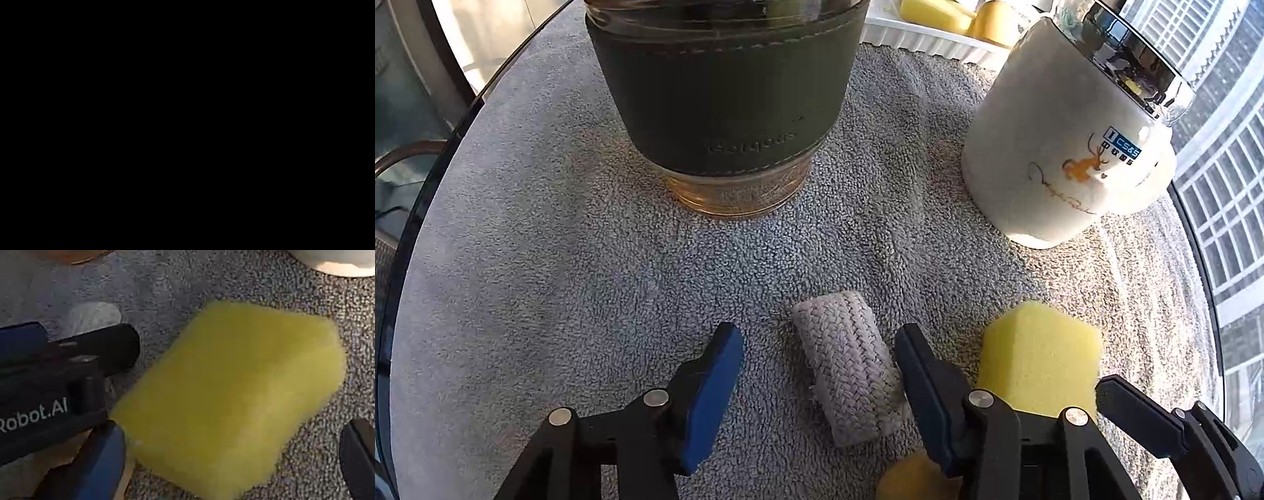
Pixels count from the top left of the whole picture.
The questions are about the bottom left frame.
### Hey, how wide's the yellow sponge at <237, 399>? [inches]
2.8

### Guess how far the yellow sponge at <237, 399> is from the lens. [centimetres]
12.4

